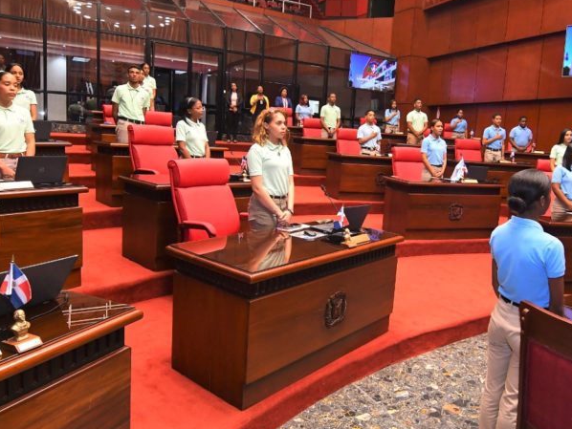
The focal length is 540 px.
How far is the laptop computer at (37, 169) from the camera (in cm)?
344.9
